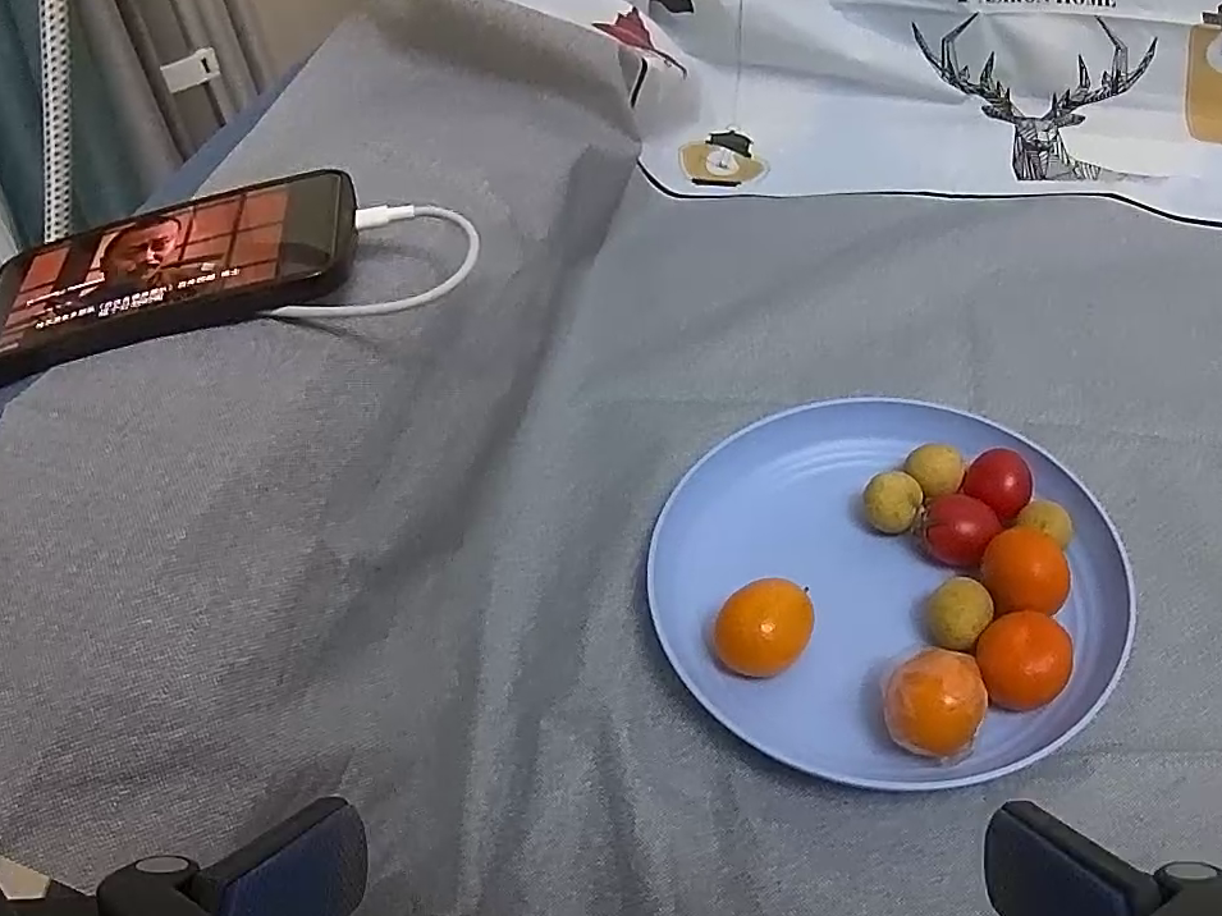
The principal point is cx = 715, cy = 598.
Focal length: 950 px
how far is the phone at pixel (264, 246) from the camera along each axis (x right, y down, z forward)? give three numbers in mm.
(-146, -116, 296)
